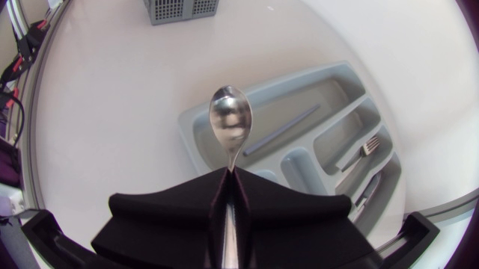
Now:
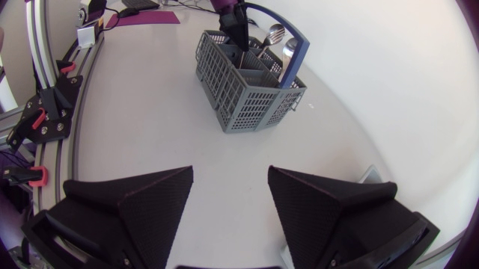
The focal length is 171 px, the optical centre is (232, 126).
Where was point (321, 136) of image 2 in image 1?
[276, 29]
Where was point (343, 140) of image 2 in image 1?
[311, 39]
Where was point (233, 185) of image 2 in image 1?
[146, 62]
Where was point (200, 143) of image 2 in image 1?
[126, 36]
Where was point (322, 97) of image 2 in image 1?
[289, 4]
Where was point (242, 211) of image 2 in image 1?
[148, 83]
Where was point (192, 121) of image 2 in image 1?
[126, 24]
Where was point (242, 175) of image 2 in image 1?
[157, 53]
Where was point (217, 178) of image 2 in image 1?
[132, 58]
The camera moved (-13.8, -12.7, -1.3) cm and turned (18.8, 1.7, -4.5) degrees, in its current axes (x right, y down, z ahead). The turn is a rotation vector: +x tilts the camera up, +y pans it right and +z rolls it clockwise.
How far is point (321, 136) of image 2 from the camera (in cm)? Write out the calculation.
Match in image 1: (276, 29)
Lens distortion: too large to triangulate
Estimated depth ≈ 42.6 cm
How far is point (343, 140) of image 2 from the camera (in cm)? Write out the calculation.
Match in image 1: (311, 39)
Lens distortion: too large to triangulate
Estimated depth ≈ 45.8 cm
